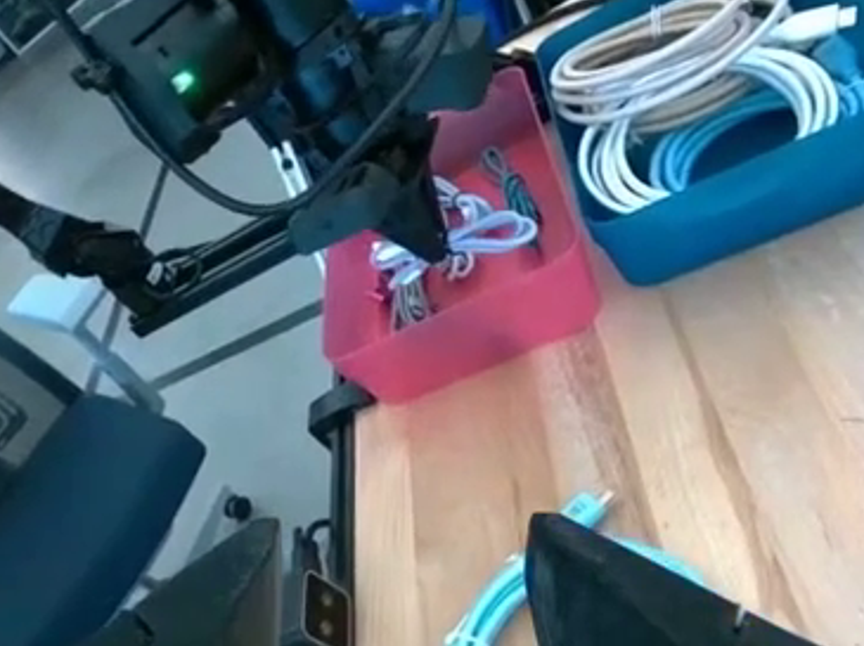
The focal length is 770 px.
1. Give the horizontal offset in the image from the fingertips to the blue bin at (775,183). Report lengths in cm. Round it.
Maybe 24 cm to the right.
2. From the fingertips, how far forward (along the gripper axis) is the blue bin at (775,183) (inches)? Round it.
Something like 13 in.
